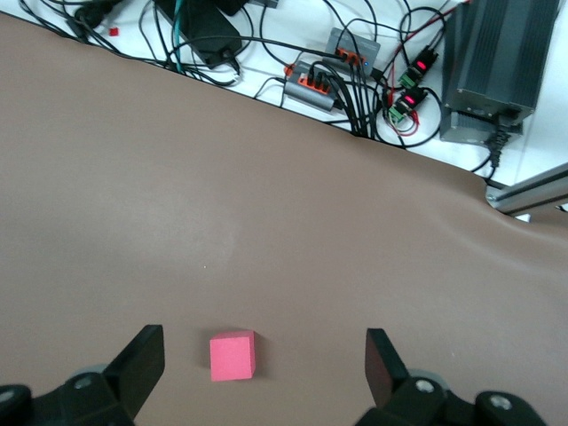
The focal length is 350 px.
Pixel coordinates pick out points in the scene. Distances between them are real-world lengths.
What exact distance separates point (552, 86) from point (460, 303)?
44.5 centimetres

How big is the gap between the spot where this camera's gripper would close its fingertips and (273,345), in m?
0.423

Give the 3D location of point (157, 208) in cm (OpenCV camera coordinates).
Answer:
(-22.8, -1.6, 60.5)

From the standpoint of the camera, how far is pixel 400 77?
2.067 feet

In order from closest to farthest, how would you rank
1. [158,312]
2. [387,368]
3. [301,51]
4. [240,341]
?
[387,368], [240,341], [158,312], [301,51]

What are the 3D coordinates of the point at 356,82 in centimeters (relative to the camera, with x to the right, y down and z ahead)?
(12.5, -24.1, 61.4)

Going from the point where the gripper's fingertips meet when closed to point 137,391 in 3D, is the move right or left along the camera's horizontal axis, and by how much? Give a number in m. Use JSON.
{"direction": "left", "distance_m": 0.044}

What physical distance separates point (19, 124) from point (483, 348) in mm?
909

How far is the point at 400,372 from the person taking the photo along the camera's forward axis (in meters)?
0.116

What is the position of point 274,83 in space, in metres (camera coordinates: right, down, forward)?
(-0.023, -0.253, 0.652)

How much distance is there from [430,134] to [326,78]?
21.8 centimetres

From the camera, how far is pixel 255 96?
0.649 meters

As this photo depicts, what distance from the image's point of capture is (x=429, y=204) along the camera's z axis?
0.592m

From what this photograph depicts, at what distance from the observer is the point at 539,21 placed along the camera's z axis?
1.744 feet

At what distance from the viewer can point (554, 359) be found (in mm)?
546

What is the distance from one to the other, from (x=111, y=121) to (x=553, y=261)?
81.4cm

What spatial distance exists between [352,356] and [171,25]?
0.686m

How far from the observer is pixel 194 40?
63.5 centimetres

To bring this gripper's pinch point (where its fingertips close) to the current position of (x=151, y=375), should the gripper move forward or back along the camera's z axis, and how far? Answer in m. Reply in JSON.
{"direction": "back", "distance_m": 0.027}

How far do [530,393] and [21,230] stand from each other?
0.893m

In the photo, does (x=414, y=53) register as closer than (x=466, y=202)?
No

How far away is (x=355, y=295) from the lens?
1.876 ft

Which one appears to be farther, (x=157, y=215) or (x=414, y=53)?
(x=414, y=53)

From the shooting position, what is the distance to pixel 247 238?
592 millimetres

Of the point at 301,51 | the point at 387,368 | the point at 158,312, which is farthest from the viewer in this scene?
the point at 301,51

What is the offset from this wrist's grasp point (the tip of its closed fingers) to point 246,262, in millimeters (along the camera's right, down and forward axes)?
(-58, 15, 421)

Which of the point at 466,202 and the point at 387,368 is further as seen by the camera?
the point at 466,202
